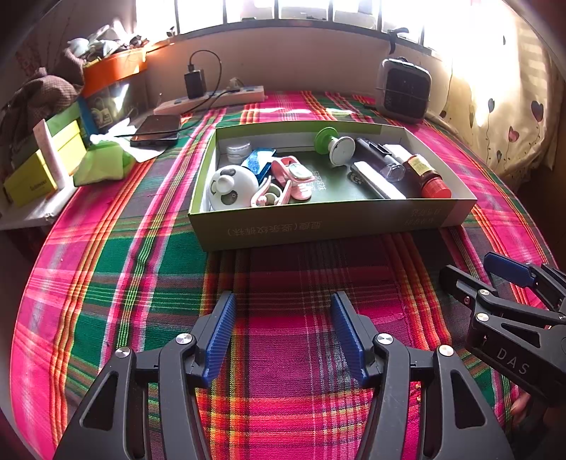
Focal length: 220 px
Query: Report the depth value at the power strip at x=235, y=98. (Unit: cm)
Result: The camera is 38.1 centimetres from the power strip at x=235, y=98.
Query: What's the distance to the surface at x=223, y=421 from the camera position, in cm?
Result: Depth: 8.0 centimetres.
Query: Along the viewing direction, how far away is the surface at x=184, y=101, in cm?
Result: I'd say 37.5 centimetres.
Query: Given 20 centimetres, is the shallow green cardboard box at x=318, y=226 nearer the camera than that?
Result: Yes
